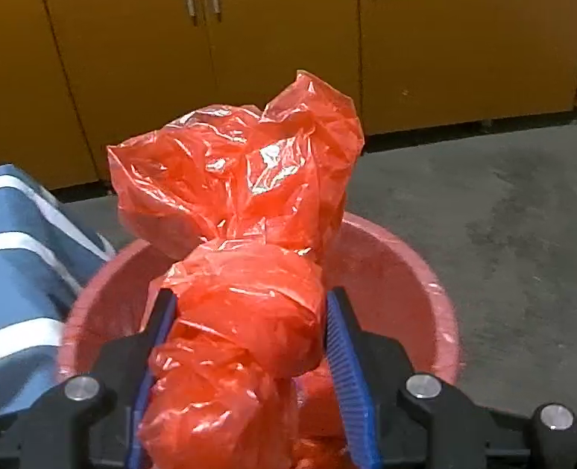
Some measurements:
Input: What is the distance between the camera and the spot at x=174, y=181, in millimetres? Digits only.
Output: 141
Input: Could you estimate how far the spot at x=204, y=270 is from the camera, in millimetres? Digits only.
Output: 115
Input: Looking at this photo, would you say the spot at x=291, y=80 is nearer to the camera than the spot at x=121, y=420? Return a boolean.
Output: False
Input: depth of the spot at x=474, y=125
Use millimetres. Digits only.
Output: 1376
Input: distance camera the spot at x=405, y=331
Use millimetres. Digits only.
Output: 341
Input: Find the distance between the spot at x=367, y=432 and the camera. Use millimetres. Digits only.
Output: 73
